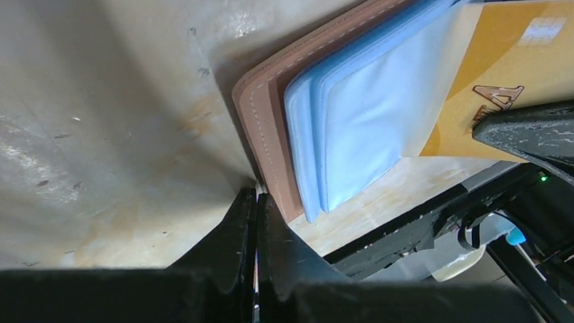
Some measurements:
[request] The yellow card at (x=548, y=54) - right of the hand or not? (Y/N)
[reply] Y
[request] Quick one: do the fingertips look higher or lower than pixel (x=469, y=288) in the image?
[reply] higher
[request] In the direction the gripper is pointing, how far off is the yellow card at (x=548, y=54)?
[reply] around 14 mm
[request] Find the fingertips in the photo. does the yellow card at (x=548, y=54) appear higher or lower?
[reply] higher
